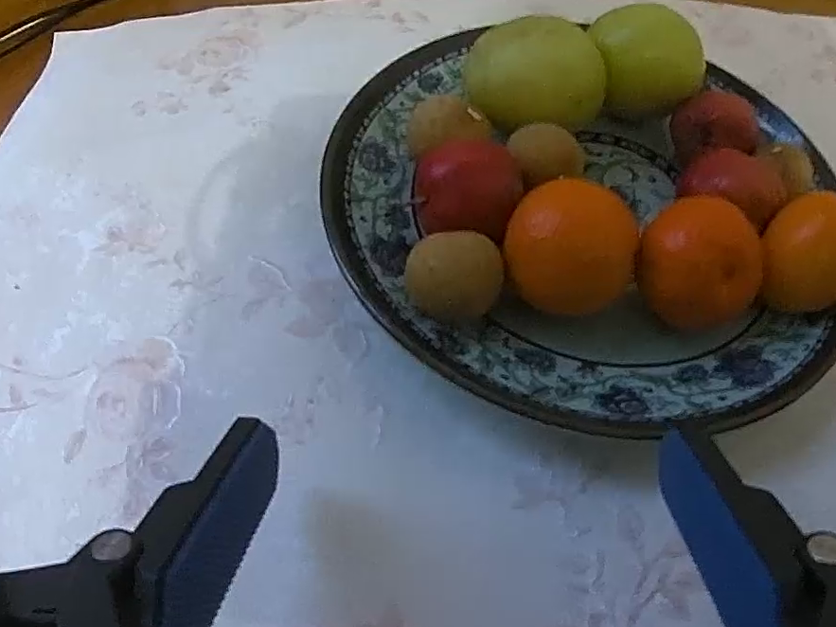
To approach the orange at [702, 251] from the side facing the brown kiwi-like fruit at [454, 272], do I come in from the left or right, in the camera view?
left
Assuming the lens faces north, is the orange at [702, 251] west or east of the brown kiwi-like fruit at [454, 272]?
east
